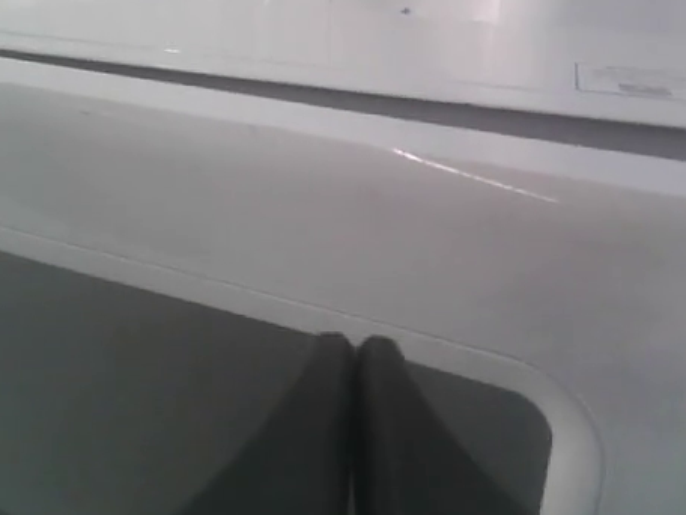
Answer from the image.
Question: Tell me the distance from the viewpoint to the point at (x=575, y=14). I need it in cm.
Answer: 54.2 cm

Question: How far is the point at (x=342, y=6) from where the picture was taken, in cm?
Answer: 58.4 cm

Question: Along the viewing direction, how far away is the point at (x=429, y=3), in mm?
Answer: 567 mm

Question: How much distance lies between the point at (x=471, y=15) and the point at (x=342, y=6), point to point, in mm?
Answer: 104 mm

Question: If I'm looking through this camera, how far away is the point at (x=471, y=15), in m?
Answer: 0.562 m

